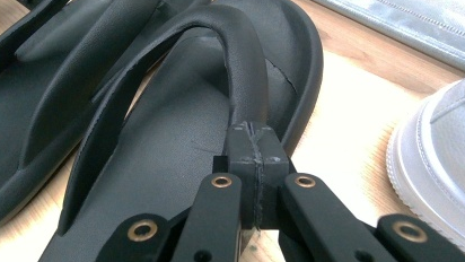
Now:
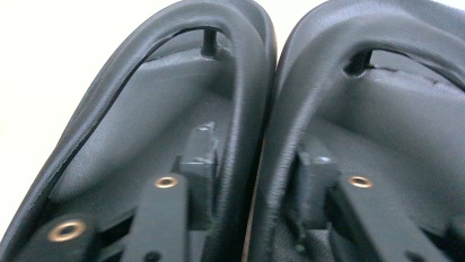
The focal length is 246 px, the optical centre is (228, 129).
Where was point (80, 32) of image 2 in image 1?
out of view
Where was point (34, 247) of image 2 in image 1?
on the gripper
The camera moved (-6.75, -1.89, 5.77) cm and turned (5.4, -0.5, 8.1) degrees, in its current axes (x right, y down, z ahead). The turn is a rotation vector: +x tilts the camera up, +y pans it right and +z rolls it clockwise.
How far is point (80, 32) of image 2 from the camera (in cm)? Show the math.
Same point in image 1: out of view, so can't triangulate
Depth by eye: about 23.2 cm
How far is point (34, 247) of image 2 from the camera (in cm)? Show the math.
Same point in image 1: it moves with the camera, so can't triangulate
Depth by eye: about 5.1 cm
